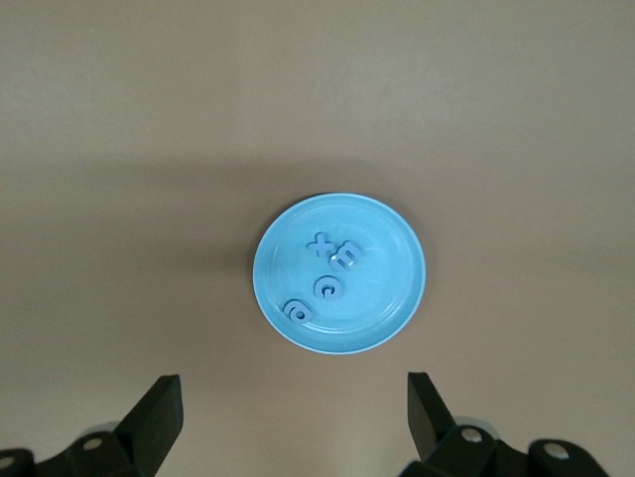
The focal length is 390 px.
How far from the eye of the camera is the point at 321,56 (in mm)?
400

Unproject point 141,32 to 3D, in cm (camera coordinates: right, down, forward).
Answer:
(-18.5, -21.6, 39.5)

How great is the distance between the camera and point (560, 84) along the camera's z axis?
1.328 feet

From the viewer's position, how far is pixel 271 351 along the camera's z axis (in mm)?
495

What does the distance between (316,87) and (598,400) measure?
54.5 cm

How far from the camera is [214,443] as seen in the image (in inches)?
21.12

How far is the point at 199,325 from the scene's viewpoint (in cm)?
48.6

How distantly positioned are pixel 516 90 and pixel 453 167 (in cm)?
10.1

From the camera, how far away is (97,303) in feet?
1.572

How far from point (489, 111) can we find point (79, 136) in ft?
1.482

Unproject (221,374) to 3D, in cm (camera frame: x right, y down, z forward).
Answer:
(-12.9, 17.7, 50.5)

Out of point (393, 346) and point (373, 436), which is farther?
point (373, 436)

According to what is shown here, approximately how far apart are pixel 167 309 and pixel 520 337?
1.473ft

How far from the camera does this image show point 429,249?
1.497ft

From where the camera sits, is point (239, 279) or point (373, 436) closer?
point (239, 279)

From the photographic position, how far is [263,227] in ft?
1.477

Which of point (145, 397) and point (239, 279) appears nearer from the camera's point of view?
point (145, 397)

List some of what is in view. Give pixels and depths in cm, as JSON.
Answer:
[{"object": "blue plate", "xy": [339, 274], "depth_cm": 46.2}]
